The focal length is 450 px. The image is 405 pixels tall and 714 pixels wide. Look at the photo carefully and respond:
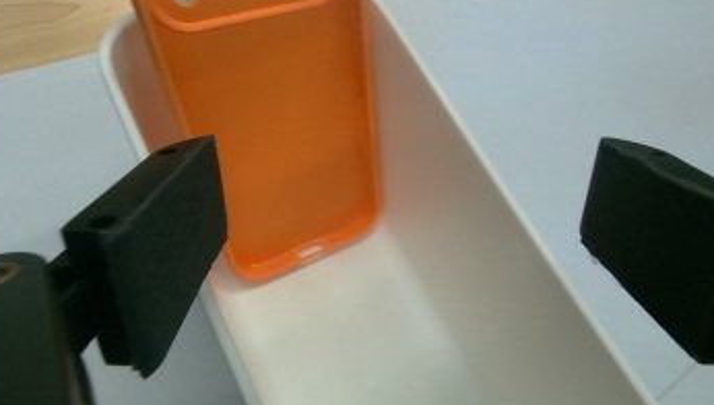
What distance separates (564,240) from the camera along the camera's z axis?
0.805ft

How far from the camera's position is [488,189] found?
0.145 m

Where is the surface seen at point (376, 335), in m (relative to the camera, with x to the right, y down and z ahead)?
(0.009, 0.061, 0.204)

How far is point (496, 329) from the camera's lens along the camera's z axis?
6.79 inches

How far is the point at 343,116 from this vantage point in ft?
0.604

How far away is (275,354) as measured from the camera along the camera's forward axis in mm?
193

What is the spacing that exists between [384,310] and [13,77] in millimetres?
219

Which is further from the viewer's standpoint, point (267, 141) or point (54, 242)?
point (54, 242)

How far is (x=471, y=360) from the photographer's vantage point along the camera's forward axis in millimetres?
202

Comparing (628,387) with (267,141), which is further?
(267,141)

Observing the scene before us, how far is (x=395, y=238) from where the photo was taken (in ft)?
0.725

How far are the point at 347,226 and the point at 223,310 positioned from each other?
68 millimetres

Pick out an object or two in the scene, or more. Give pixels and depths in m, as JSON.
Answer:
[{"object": "long white bin", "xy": [475, 294], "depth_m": 0.177}, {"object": "orange phone case", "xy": [271, 120], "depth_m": 0.171}]

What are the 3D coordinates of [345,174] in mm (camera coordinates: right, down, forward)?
(-5, -13, 201)

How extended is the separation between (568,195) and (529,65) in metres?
0.099

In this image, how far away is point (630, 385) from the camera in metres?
0.121

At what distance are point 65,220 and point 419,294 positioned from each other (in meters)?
0.165

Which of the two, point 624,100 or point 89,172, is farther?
point 624,100
